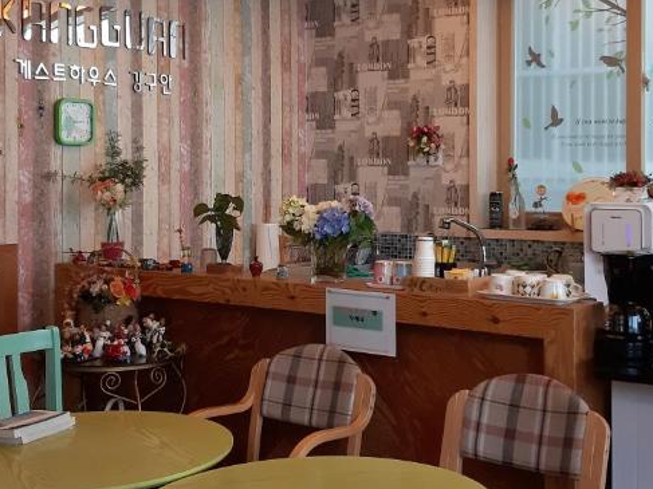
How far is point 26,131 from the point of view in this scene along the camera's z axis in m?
4.94

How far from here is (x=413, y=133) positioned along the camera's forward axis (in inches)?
255

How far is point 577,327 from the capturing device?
3550 millimetres

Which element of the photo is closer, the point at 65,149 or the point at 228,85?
the point at 65,149

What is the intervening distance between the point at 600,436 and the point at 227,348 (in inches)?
76.6

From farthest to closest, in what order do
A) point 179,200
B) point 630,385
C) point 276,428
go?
point 179,200 → point 276,428 → point 630,385

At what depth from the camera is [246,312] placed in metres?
4.57

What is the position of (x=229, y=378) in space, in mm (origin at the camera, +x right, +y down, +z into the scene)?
(-421, 582, 4674)

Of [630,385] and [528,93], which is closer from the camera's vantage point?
[630,385]

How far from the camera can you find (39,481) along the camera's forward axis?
9.41ft

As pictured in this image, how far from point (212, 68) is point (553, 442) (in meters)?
3.44

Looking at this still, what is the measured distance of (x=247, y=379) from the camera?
459 cm

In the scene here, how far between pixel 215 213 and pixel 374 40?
2146mm

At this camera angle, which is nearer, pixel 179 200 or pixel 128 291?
pixel 128 291

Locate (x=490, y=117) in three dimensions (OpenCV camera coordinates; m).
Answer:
(1.00, -0.78, 6.44)

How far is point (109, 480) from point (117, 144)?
111 inches

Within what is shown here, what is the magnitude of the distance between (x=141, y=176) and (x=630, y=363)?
280 centimetres

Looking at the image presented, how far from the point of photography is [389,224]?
21.8 ft

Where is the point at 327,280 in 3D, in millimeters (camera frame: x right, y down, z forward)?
(6, 146, 4361)

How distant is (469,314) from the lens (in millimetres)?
3774

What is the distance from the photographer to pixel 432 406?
398cm

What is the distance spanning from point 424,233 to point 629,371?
3075 mm

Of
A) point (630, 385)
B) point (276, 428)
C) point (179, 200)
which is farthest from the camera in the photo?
point (179, 200)
